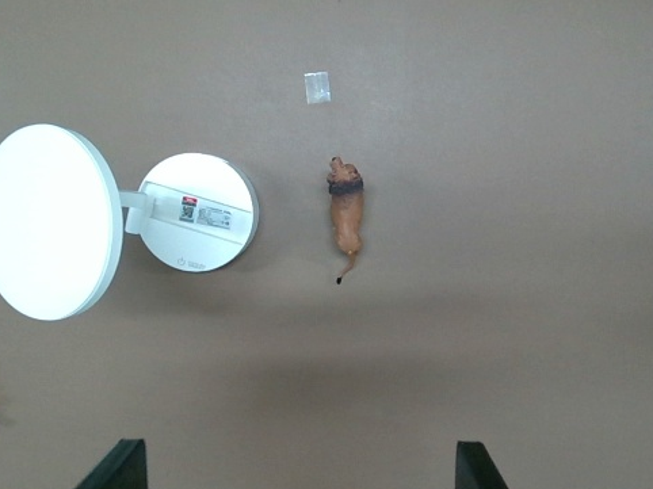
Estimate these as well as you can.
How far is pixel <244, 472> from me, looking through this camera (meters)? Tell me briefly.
Pixel <244, 472> sits 0.584 m from the camera.
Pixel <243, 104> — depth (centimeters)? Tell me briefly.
Along the camera's viewing axis, pixel <243, 104> is 54.0 cm out.
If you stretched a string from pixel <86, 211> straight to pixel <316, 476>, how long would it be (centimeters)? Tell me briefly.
Between pixel <86, 211> and pixel <316, 476>, the distance is 41.5 cm.
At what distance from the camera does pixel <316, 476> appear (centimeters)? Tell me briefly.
The distance between the lens and pixel <316, 476> is 58.3 cm.
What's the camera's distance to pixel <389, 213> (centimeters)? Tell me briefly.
Pixel <389, 213> sits 54.8 cm from the camera.
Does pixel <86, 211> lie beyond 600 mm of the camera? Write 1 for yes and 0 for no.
0
